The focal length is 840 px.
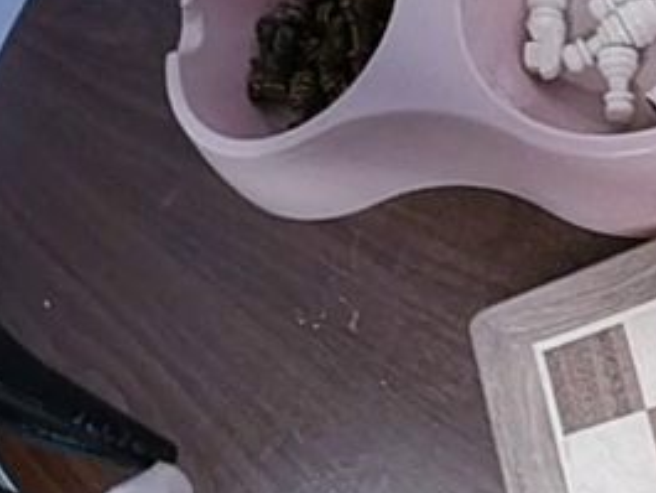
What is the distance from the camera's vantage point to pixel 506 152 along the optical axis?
29.8cm

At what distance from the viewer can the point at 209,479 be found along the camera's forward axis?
0.384 m

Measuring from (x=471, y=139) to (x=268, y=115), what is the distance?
13.2 centimetres

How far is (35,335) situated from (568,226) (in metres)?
0.324

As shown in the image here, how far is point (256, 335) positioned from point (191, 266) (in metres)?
0.059

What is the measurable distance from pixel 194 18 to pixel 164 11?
0.098m

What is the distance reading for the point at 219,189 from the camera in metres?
0.428

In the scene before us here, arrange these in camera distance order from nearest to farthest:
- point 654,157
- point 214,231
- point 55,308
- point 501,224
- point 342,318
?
1. point 654,157
2. point 501,224
3. point 342,318
4. point 214,231
5. point 55,308

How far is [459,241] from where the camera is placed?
34.1 centimetres

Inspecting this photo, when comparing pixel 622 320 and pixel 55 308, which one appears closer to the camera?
pixel 622 320

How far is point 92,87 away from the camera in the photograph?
51.6 centimetres

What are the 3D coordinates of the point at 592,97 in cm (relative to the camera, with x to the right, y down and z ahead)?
(10.2, -5.7, 30.9)

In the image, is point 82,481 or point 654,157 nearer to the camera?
point 654,157

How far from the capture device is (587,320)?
10.91 inches

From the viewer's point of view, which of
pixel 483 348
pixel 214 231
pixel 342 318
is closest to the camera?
pixel 483 348

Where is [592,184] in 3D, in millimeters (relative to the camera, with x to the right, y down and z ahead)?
(91, -21, 279)

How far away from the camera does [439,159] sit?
332 mm

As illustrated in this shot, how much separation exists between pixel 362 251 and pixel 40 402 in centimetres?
23.2

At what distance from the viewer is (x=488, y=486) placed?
1.010 ft

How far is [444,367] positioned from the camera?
1.087 feet

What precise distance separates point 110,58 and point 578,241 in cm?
33.0

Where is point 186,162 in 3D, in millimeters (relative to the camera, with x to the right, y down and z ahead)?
(-76, -45, 446)

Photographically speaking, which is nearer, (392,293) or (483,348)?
(483,348)
